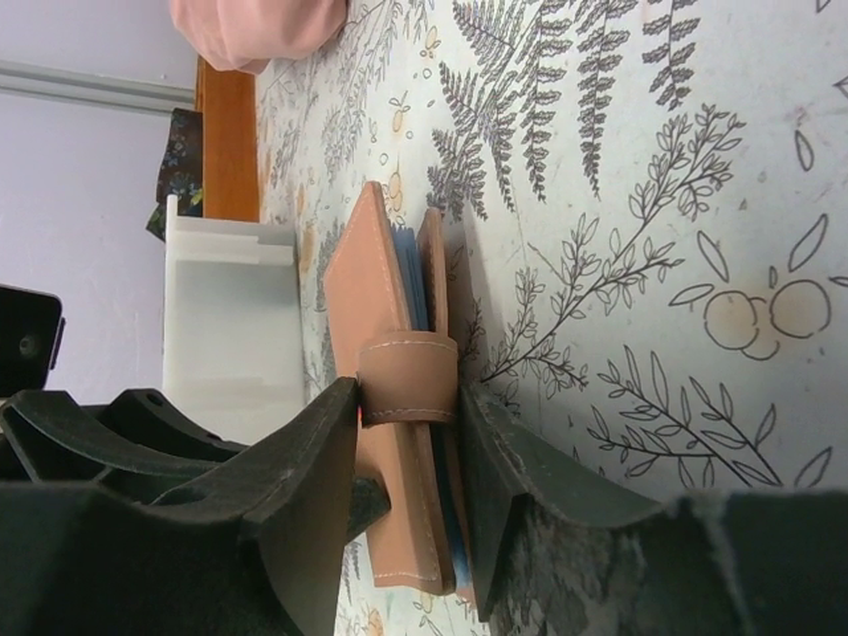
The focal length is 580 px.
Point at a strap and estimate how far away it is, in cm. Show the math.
Pixel: (410, 358)
Endpoints: (358, 378), (457, 378)
Size in the image = 457 - 358 = 99 px
Physical size ~ 2.5 cm
Distance = focal length * physical size / size in the image = 580 * 2.5 / 99 = 14.6 cm
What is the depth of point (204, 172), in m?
0.518
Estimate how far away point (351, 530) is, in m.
0.168
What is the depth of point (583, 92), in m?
0.120
